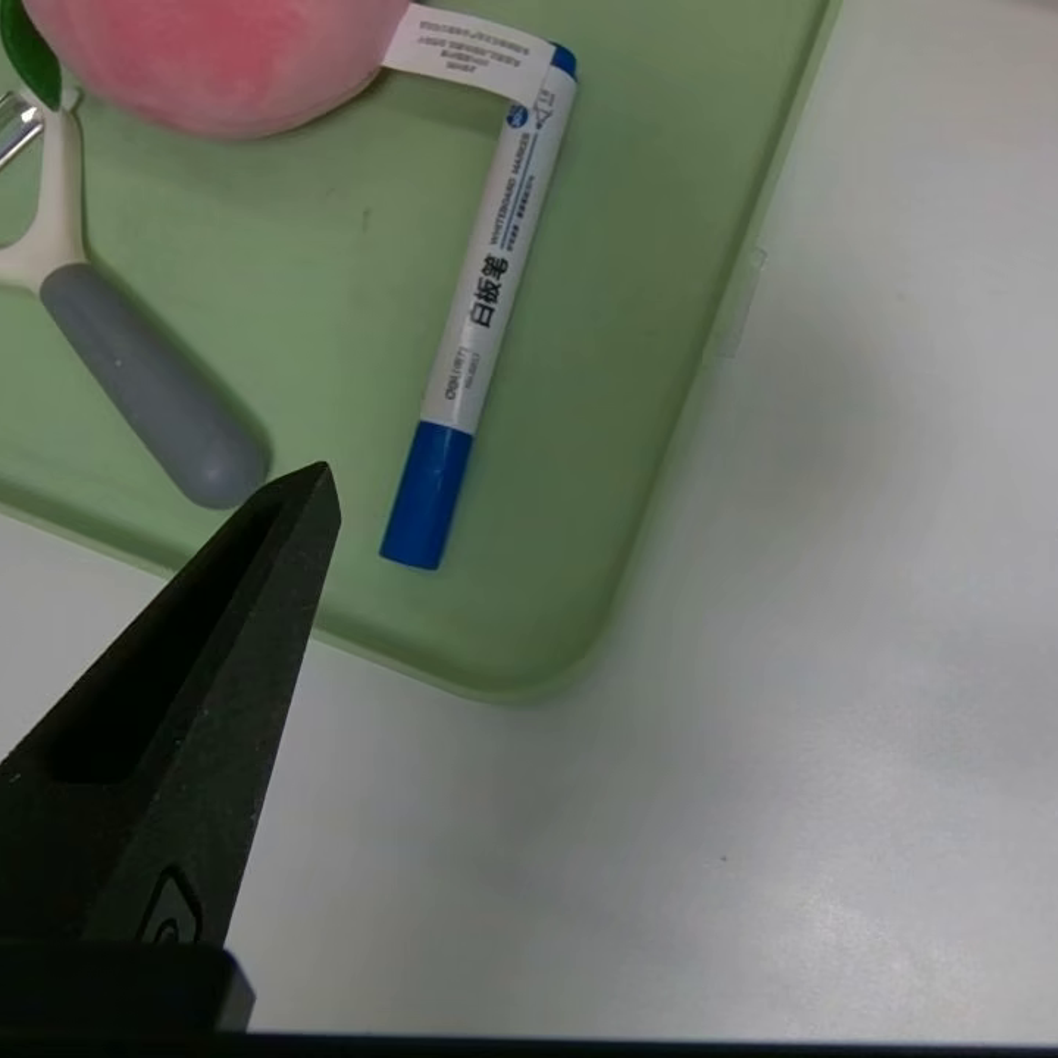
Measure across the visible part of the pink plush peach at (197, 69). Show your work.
Actual size ≈ 7.4 cm
Edge pixels: (66, 69), (379, 69)
Size in the image = 379 - 66 = 313 px
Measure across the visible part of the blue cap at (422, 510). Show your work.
Actual size ≈ 3.8 cm
Edge pixels: (407, 565), (446, 426)
Size in the image = sqrt((446 - 407)^2 + (565 - 426)^2) = 144 px
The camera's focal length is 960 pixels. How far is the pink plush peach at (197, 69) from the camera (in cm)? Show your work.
Depth = focal length * actual size / size in the image = 960 * 7.4 / 313 = 22.7 cm
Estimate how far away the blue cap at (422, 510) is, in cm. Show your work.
Depth = focal length * actual size / size in the image = 960 * 3.8 / 144 = 25.3 cm
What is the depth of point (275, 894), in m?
0.269
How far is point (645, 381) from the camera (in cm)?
26.2
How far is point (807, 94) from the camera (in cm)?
26.0
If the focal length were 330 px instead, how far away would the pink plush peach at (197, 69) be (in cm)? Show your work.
Depth = focal length * actual size / size in the image = 330 * 7.4 / 313 = 7.8 cm
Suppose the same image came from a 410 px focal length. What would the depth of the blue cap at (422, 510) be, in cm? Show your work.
Depth = focal length * actual size / size in the image = 410 * 3.8 / 144 = 10.8 cm
